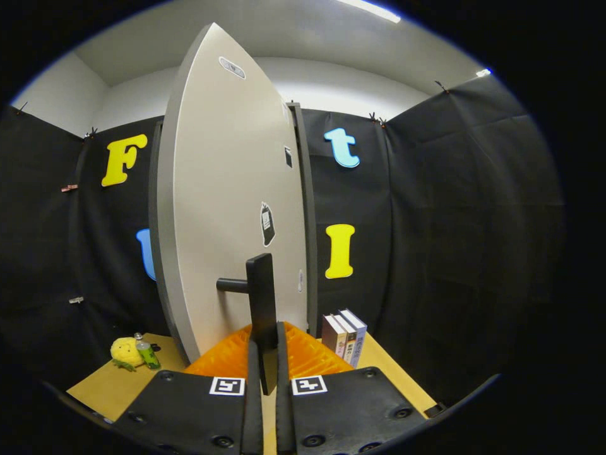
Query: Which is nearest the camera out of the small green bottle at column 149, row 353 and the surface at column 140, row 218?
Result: The small green bottle at column 149, row 353.
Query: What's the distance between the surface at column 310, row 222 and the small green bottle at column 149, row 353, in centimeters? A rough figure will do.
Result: 71cm.
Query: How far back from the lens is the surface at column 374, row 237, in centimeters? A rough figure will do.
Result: 111cm.
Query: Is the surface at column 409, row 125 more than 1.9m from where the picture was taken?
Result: No.
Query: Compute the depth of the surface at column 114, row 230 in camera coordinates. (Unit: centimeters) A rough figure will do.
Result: 66cm.
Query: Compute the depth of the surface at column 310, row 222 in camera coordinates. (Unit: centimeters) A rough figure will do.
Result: 43cm.
